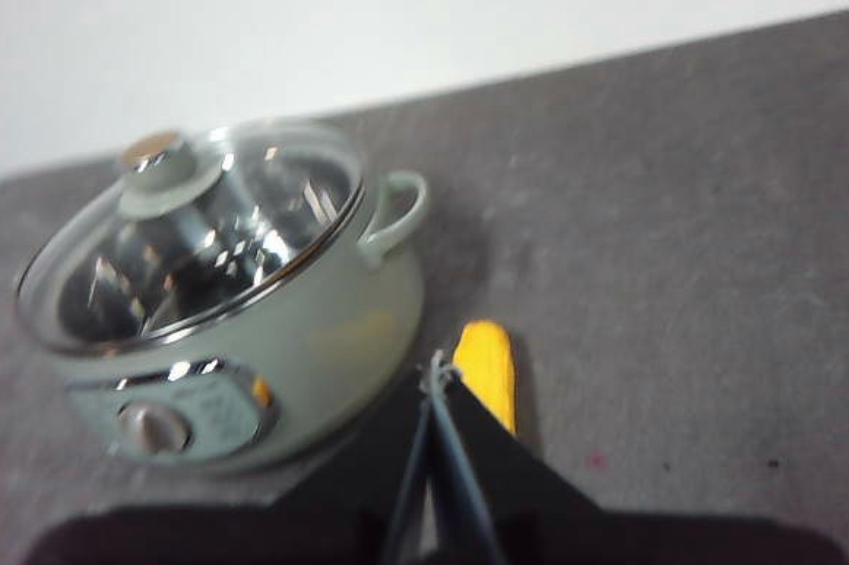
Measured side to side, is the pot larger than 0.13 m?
Yep
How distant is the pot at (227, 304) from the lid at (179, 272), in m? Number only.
0.187
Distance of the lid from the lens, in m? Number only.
0.512
